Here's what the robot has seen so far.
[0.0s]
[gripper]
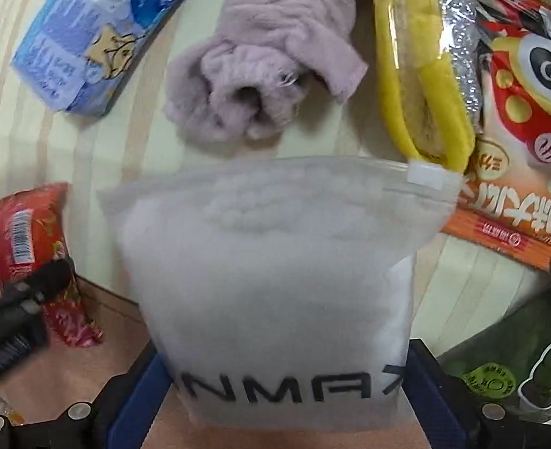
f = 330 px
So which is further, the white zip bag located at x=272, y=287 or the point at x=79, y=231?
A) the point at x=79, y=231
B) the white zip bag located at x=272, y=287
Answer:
A
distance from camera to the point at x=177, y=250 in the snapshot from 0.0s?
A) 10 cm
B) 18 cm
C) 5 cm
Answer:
A
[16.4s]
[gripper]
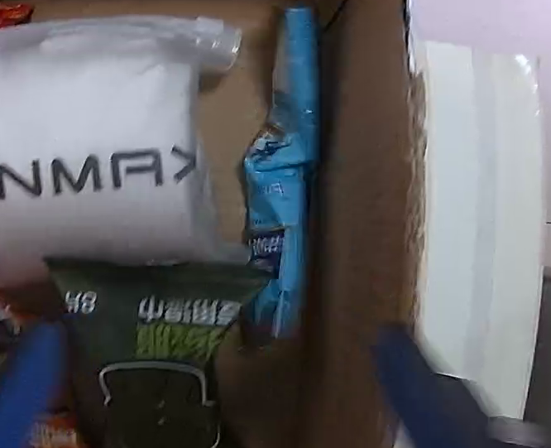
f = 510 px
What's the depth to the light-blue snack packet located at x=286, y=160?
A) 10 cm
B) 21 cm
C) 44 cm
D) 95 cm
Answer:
B
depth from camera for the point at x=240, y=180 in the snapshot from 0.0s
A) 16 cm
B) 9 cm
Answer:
B
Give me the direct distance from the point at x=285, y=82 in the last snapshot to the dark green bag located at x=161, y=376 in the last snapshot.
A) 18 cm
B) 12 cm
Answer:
B
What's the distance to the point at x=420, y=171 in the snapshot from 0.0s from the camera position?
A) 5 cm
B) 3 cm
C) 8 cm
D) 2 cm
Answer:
C
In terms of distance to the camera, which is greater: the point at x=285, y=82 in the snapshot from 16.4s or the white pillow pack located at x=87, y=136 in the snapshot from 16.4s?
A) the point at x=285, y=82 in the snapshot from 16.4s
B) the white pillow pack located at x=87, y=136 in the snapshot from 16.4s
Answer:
A
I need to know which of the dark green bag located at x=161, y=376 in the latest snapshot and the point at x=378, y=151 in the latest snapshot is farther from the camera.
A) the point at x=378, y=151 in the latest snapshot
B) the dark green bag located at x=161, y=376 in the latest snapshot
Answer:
B
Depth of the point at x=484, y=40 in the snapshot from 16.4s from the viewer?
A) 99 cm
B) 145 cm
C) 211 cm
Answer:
A
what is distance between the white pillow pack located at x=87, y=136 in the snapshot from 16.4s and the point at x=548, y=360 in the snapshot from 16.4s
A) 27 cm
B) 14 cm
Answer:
A
